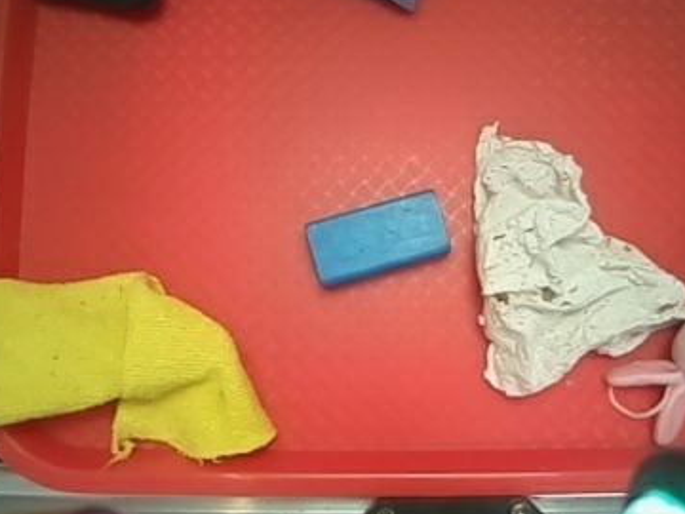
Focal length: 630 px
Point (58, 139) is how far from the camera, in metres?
The depth is 0.335 m.
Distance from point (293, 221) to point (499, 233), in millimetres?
101 mm or so.
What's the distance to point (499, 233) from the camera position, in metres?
It's roughly 0.299 m from the lens.
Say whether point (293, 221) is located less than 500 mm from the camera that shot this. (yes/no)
Yes.
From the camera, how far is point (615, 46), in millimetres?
329 mm.
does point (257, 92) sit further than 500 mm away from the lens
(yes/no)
No.
